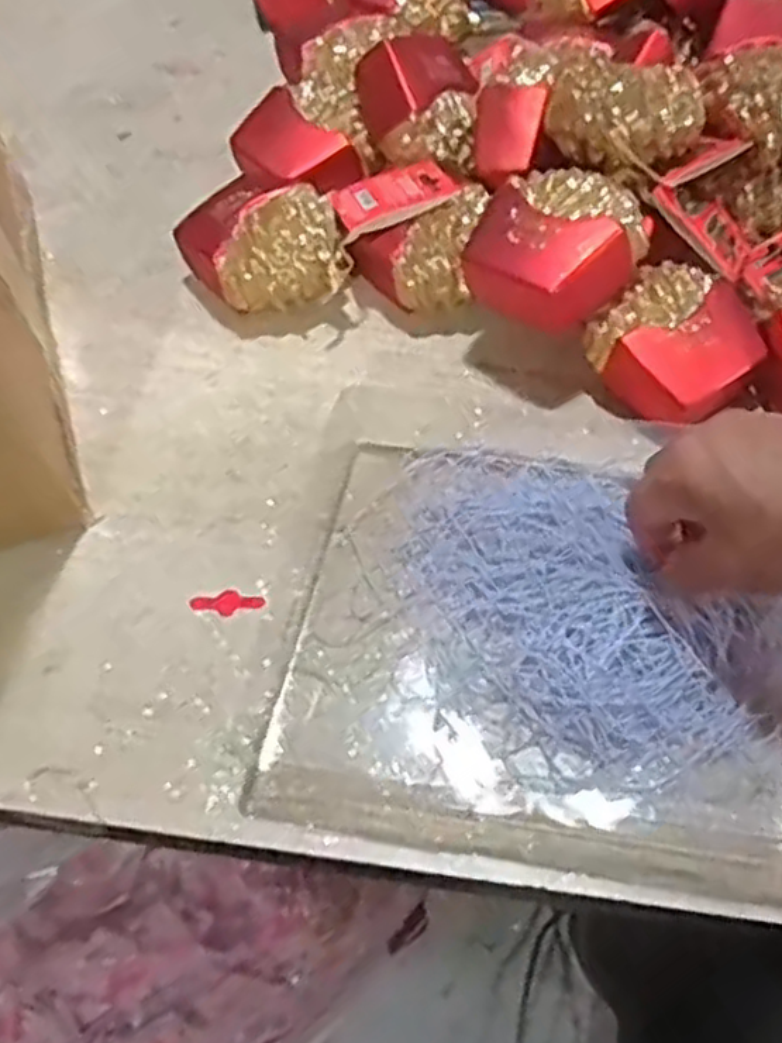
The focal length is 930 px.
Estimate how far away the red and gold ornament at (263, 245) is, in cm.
48.1
